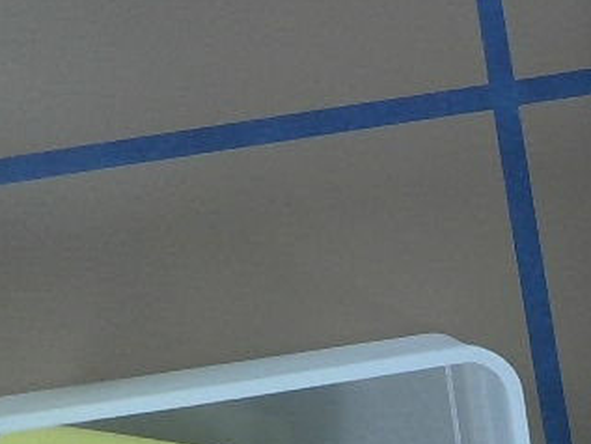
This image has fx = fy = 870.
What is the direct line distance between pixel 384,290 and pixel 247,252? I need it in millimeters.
55 mm

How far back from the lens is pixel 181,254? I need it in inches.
13.4 in

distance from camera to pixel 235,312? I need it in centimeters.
33.9 cm

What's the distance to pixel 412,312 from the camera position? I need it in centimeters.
33.1 cm

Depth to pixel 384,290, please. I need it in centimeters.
33.2 cm

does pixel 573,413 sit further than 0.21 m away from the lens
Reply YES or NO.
YES

